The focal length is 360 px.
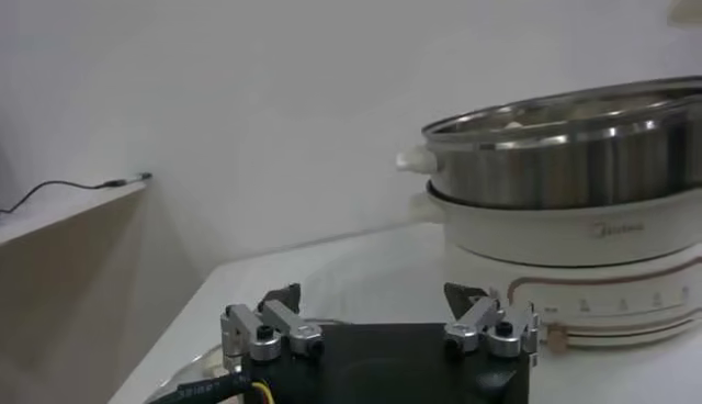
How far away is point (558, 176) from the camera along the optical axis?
0.963 ft

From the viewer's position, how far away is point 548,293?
12.80 inches

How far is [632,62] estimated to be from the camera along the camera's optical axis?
68.5cm

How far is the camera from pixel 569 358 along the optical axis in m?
0.335

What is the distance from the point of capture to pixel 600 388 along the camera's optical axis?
0.301 metres

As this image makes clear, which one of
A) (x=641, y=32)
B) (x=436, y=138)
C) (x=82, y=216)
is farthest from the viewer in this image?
(x=82, y=216)

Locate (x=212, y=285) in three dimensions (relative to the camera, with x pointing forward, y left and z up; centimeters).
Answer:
(66.5, 26.4, -14.9)

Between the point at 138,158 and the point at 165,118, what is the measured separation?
0.105 metres

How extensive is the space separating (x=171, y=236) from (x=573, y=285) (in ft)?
2.487

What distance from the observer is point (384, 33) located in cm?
68.4

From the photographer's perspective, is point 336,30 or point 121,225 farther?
point 121,225

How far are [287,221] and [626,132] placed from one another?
62.2 cm

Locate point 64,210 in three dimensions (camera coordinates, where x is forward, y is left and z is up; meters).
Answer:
(0.553, 0.450, -0.007)

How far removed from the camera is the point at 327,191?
29.96 inches

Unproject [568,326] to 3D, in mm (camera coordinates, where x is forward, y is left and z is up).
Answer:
(324, -194, -110)

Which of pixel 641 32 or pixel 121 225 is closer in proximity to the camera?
pixel 641 32

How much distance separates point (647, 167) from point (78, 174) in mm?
942

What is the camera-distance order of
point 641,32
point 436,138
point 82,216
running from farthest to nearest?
point 82,216
point 641,32
point 436,138

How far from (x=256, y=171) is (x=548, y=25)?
637mm

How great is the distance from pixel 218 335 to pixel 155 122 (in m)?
0.470

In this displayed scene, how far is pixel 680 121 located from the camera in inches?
10.57

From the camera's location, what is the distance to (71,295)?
821 millimetres

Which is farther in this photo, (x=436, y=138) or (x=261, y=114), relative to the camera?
(x=261, y=114)
